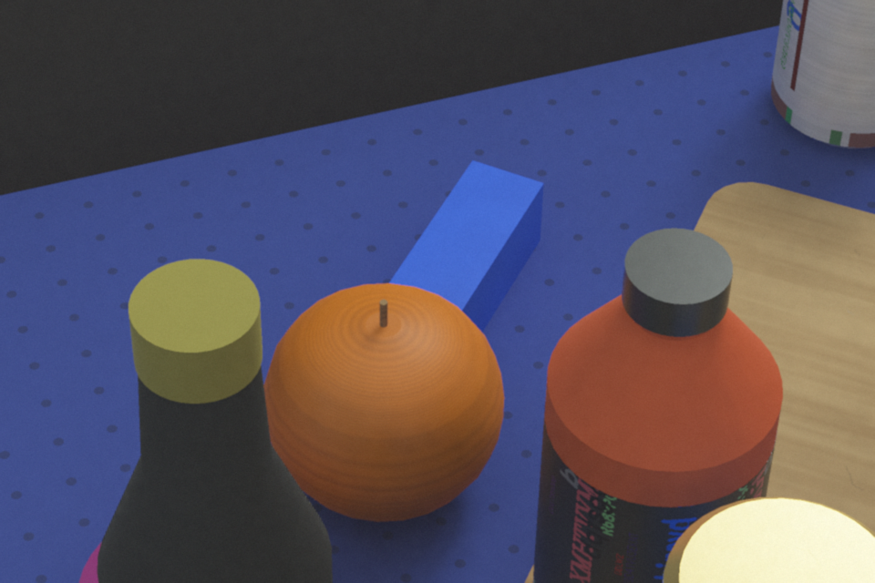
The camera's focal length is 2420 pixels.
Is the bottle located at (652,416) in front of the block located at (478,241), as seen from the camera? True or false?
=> True.
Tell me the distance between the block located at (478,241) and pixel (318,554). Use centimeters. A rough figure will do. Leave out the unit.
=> 27
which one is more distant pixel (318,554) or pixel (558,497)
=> pixel (558,497)
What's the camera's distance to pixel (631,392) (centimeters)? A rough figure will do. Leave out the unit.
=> 68
